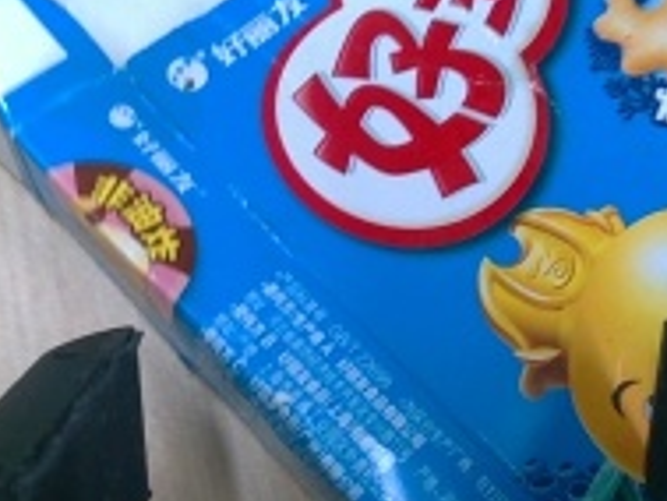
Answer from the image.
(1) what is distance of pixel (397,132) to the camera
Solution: 4.4 inches
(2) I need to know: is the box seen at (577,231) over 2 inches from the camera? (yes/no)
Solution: yes
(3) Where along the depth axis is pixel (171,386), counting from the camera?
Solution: 4.7 inches
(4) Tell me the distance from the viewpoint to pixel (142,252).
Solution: 4.0 inches
